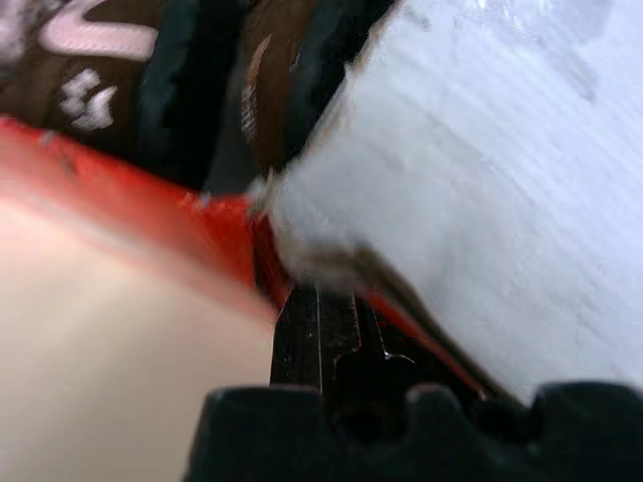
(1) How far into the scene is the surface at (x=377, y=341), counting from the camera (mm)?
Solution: 68 mm.
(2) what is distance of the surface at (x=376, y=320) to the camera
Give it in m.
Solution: 0.071 m.
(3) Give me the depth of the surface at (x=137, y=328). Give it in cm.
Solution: 12.6 cm.
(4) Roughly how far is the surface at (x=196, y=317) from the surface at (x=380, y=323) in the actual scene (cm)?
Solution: 7.4 cm.
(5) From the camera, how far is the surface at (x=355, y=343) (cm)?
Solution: 6.7 cm.
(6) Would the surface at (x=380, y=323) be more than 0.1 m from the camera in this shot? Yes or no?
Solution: No.
